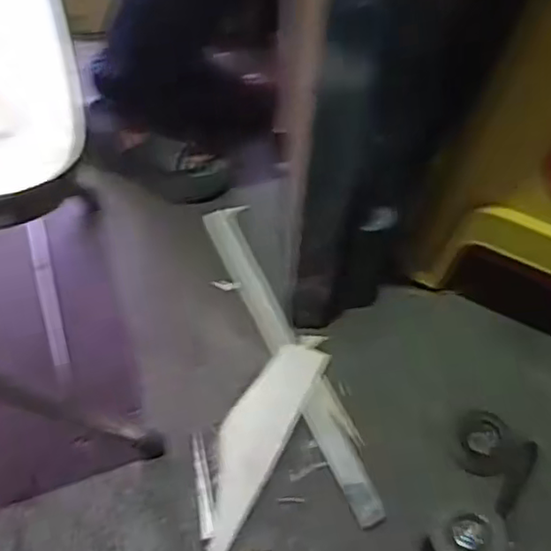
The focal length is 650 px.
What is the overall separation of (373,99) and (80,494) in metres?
0.52

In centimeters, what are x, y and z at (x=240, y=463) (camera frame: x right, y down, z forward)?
(-4.1, 22.3, 76.0)

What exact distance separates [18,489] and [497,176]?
2.196 ft

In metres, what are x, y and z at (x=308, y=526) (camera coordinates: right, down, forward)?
(0.038, 0.286, 0.722)

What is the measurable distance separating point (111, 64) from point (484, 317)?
0.61 metres

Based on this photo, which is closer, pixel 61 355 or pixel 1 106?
pixel 1 106

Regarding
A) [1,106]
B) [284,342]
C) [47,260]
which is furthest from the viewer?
[284,342]

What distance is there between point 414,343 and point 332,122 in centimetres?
34.4

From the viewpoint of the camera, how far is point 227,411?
31.30 inches

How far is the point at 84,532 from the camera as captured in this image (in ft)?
2.29

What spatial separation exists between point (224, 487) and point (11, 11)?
52.3 centimetres

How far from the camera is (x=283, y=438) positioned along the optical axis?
30.43 inches

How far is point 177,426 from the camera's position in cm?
78.2

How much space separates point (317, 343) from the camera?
0.85 meters

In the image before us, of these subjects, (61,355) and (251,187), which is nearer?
(61,355)

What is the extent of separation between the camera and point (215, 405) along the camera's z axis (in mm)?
799

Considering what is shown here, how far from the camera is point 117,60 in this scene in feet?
3.04

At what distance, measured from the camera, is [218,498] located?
29.07 inches

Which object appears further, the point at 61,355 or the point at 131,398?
the point at 131,398

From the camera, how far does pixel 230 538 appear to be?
712 mm

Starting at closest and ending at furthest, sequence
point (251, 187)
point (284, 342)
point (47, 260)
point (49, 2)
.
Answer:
point (49, 2) → point (47, 260) → point (284, 342) → point (251, 187)

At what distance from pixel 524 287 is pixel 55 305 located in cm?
60.8

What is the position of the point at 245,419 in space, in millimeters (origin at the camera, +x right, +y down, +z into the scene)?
(-36, 177, 788)
